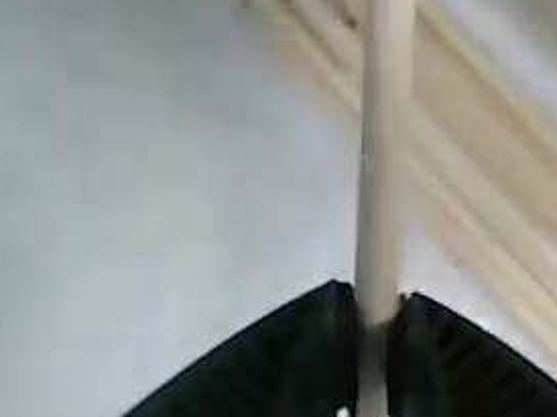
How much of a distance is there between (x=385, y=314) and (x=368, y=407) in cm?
1.6

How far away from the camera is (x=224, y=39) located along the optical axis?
0.228m

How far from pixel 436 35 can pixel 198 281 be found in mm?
85

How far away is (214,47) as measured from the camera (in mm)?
228

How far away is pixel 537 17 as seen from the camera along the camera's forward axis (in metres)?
0.224

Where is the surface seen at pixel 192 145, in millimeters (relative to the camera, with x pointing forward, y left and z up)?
(229, 21, 15)

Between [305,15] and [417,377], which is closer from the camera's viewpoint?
[417,377]

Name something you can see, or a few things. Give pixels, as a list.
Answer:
- single wooden chopstick (391,47)

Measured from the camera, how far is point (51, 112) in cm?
23.0

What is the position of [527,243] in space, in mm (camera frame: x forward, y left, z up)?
(225, -62, -9)

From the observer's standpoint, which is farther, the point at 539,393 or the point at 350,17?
the point at 350,17

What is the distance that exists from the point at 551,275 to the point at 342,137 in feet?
0.208

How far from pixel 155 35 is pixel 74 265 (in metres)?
0.059

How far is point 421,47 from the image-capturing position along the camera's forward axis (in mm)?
227

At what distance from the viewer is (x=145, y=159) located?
9.04 inches

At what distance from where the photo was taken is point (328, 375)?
127 millimetres

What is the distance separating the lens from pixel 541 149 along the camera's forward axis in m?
0.227

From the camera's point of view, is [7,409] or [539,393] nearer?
[539,393]
